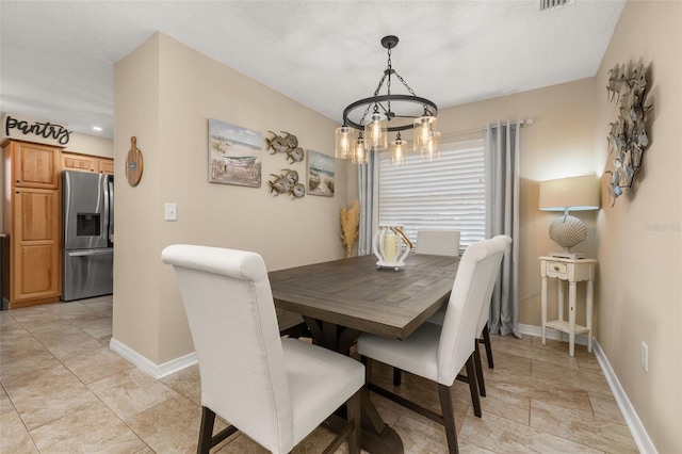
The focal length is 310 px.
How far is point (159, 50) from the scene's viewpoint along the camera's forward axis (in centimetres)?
215

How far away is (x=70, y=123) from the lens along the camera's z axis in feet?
13.3

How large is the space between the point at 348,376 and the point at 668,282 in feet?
4.52

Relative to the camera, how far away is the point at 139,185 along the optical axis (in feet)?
7.59

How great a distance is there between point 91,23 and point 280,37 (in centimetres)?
124

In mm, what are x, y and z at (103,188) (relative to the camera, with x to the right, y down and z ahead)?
(-3341, -548, 4332)

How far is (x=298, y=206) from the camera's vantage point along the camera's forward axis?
3.41 meters

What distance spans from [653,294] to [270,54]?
9.27 feet

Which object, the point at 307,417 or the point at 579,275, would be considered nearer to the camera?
the point at 307,417

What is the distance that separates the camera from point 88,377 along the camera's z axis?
213cm

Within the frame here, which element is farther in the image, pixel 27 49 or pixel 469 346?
pixel 27 49

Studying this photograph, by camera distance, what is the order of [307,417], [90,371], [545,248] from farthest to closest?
[545,248]
[90,371]
[307,417]

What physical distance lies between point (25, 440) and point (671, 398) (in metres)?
2.91

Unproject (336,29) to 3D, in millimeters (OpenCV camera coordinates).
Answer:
(-33, -1353, 2104)

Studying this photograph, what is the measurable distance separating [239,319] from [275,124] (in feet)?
8.41

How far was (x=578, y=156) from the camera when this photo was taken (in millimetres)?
2824

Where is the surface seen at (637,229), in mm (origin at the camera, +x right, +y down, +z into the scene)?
(1602, 14, 1659)

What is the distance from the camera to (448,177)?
356cm

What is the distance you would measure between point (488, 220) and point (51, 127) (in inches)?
218

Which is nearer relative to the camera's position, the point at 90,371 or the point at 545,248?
the point at 90,371

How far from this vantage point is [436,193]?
11.9 feet

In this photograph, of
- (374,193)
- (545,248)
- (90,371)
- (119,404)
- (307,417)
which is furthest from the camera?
(374,193)

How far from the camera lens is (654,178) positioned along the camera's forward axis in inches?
56.1
